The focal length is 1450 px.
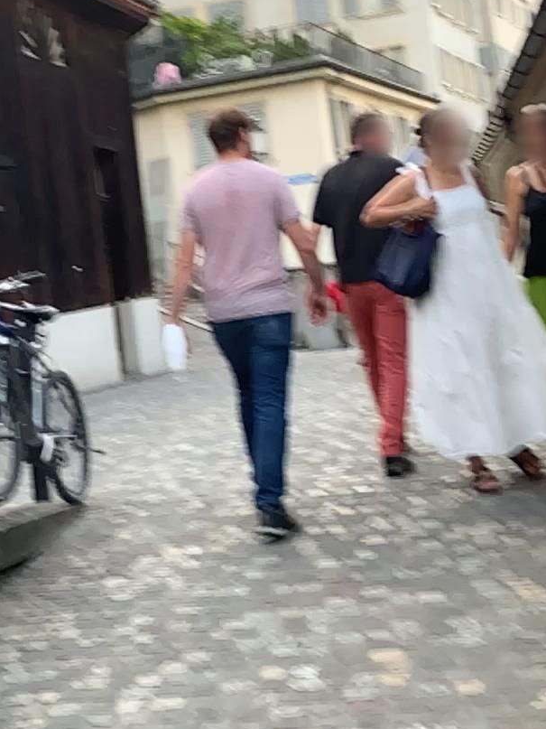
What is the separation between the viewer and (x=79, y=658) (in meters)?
4.75

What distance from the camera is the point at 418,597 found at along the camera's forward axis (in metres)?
5.06

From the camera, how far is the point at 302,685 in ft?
14.2

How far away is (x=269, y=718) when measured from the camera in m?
4.08
